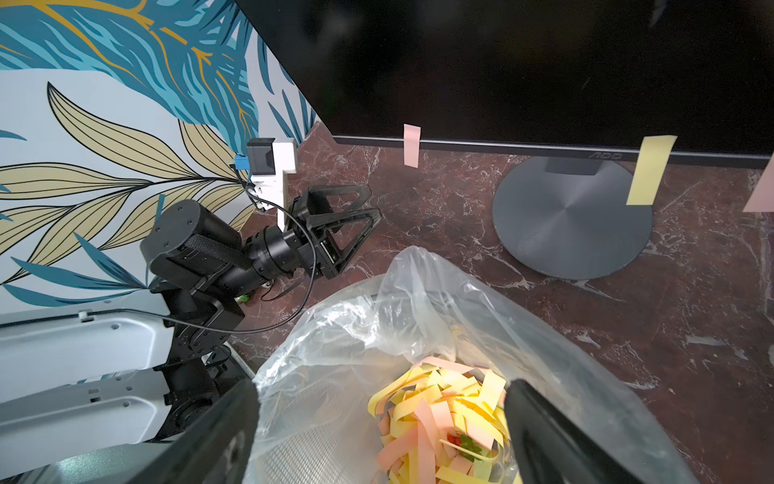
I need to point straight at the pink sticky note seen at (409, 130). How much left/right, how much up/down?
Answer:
Shift it 3.1 centimeters right and 5.2 centimeters up.
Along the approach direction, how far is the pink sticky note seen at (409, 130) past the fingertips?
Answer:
About 26.9 centimeters, forward only.
